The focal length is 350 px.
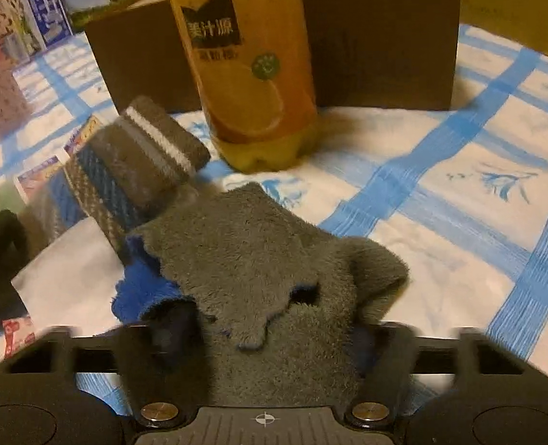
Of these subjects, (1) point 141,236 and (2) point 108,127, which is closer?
(1) point 141,236

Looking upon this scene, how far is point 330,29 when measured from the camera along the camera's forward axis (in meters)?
0.25

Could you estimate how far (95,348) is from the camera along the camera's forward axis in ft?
0.26

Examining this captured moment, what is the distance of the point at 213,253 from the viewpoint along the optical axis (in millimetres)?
143

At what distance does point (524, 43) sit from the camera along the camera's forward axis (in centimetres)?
37.7

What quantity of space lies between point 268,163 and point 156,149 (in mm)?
81

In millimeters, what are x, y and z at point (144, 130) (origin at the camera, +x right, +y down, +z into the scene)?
(-87, -62, 226)

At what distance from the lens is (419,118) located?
278 millimetres

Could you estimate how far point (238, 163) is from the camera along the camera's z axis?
0.857ft

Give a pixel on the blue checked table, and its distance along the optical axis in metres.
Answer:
(506, 197), 0.199 metres

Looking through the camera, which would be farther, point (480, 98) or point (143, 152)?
point (480, 98)

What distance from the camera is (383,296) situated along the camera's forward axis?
16.3cm

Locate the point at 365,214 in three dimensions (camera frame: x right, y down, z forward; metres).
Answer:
(0.056, -0.005, 0.217)

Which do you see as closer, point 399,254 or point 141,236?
point 141,236

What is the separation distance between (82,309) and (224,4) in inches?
7.73

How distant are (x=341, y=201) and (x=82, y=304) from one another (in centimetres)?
17.4

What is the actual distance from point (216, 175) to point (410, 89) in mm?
177

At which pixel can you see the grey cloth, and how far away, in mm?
(256,269), 136 mm

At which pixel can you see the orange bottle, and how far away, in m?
(237,34), 0.188 m

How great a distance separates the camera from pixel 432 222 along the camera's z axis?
0.20 meters
